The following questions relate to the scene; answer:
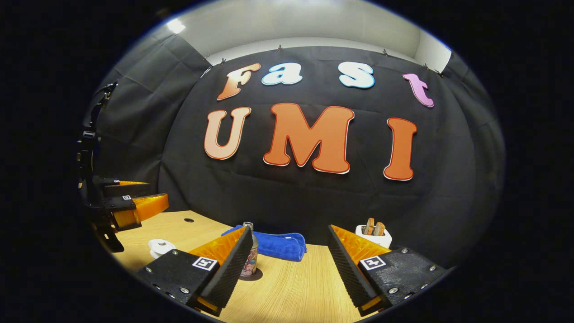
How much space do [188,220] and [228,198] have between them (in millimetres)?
259

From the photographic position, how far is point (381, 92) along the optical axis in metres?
0.514

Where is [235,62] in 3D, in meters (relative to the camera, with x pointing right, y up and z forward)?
(-0.443, 0.966, 0.908)

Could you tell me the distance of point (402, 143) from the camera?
43.6 centimetres

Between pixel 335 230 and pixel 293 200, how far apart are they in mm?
438

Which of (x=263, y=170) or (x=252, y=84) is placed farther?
(x=252, y=84)

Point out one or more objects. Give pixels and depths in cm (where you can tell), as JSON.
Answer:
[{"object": "white toaster", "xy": [373, 233]}, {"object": "folded blue towel", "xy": [280, 245], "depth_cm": 47.0}, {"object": "water bottle", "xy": [251, 259]}, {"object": "teacup", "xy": [160, 246]}, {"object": "dark coaster", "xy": [256, 276]}]

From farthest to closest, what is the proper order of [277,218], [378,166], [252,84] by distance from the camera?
1. [252,84]
2. [277,218]
3. [378,166]

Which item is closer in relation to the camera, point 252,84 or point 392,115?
point 392,115

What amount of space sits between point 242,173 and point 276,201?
203 millimetres

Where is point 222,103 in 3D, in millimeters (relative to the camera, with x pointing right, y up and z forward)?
(-386, 393, 744)

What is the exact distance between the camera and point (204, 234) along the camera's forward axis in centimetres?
44.7

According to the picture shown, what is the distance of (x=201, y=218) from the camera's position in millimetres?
604

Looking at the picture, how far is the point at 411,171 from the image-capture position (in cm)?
40.6

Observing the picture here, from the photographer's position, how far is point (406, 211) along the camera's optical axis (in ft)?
1.299

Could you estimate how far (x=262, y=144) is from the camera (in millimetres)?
597

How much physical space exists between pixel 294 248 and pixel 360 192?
1.119 ft

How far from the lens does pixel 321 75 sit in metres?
0.635
